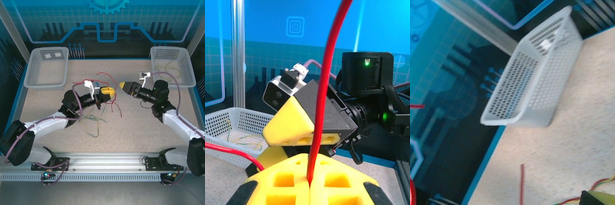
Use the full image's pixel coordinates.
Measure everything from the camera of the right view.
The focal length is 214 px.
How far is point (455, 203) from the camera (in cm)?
80.0
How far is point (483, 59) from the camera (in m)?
0.823
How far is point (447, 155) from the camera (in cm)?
78.7
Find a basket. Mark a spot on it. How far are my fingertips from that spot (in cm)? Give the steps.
Where the fingertips would meet: pixel (485, 201), depth ~ 9.3 cm
Basket: pixel (525, 82), depth ~ 75.9 cm
Ahead = object depth - fingertip depth = 75.9 - 9.3 = 66.6 cm
Right of the fingertips ~ 15.2 cm
Down from the fingertips ~ -17.7 cm
Straight-line distance = sqrt(ahead**2 + right**2 + down**2) = sqrt(66.6**2 + 15.2**2 + (-17.7)**2) = 70.6 cm
